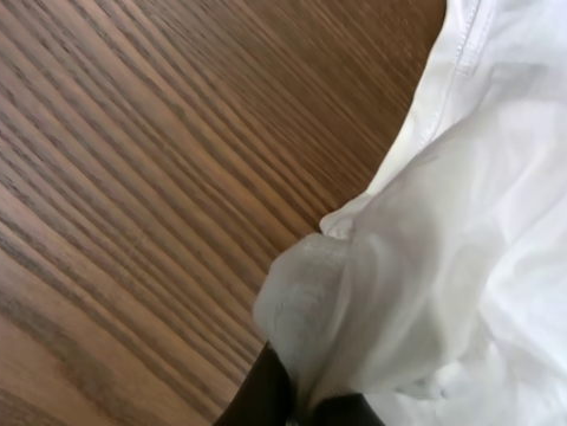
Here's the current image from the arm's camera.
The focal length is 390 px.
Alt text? A dark gripper at the edge of the photo by bunched white fabric on a wood-grain surface.
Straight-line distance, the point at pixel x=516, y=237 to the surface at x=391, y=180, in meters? 0.064 m
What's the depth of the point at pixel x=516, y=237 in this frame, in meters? 0.169 m
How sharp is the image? Somewhat soft and blurry
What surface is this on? A brown wood-grain surface
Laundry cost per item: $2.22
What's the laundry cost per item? $2.22
